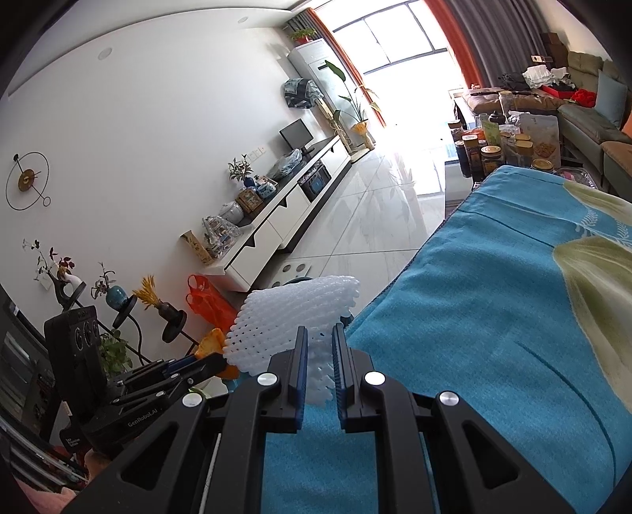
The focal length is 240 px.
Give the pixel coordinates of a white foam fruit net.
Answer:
(292,316)

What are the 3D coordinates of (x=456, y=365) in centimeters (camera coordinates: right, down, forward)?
(8.2, 5.6, 12.2)

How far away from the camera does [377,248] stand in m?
1.51

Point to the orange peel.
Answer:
(211, 342)

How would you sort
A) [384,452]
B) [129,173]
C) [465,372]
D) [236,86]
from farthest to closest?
[236,86] → [129,173] → [465,372] → [384,452]

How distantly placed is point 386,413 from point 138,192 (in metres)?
2.04

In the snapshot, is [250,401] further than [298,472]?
No

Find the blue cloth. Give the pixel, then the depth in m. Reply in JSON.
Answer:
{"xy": [474, 316], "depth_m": 0.137}

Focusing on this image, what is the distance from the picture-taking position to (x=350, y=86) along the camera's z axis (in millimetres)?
2584

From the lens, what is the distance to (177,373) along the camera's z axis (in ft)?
0.67

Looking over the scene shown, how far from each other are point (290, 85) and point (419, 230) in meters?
2.54

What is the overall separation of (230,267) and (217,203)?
68.9 cm

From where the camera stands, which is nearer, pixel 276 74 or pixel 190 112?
pixel 190 112

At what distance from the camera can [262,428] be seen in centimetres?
6.4

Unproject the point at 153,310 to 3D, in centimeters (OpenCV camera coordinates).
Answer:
(-119.0, 27.1, 143.2)

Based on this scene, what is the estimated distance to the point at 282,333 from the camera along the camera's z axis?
153mm

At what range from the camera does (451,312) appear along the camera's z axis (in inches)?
5.89

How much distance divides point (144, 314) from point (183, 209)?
0.87 m

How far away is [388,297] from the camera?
199 millimetres

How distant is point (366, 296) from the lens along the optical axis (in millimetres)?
1280
